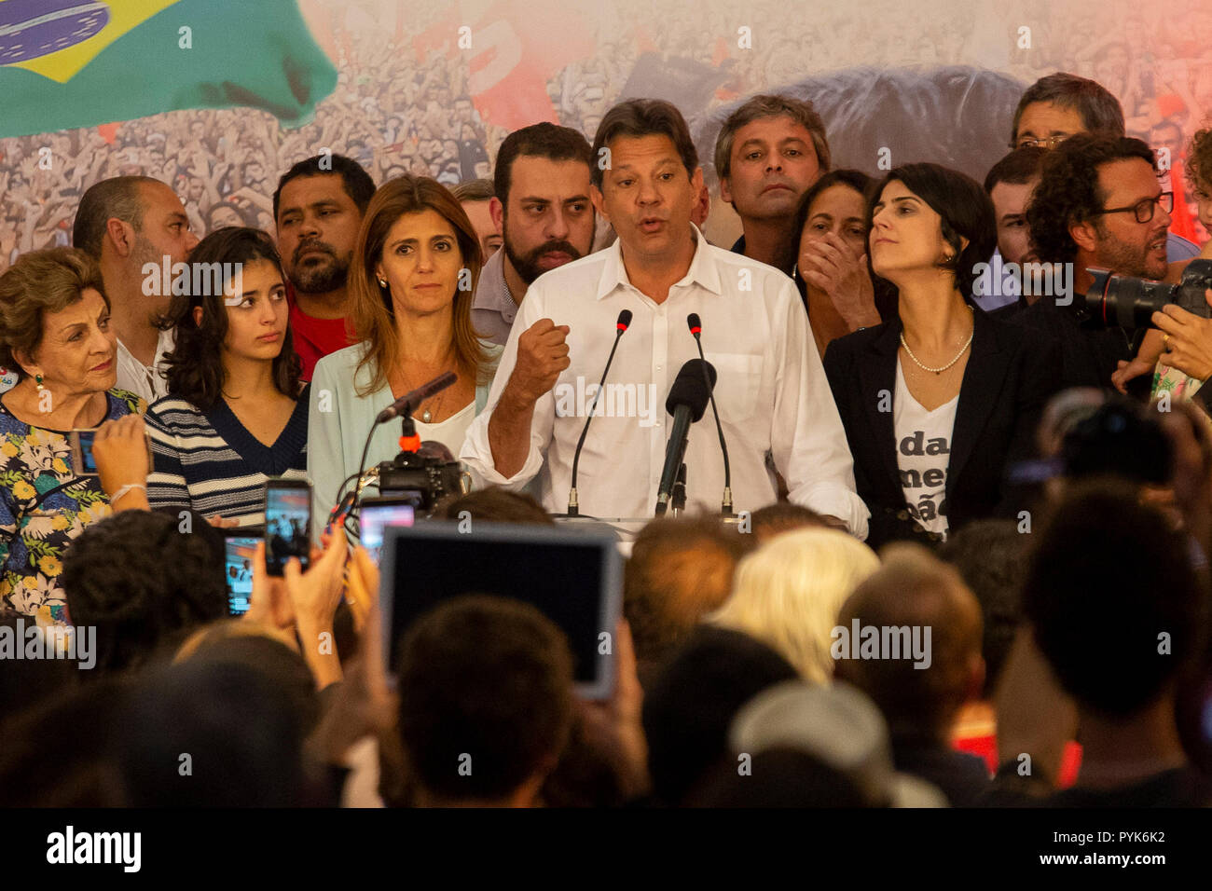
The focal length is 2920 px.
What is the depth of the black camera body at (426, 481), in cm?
624.2
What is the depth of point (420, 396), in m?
6.629
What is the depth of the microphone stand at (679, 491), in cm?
643.4
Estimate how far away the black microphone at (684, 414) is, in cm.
665.2
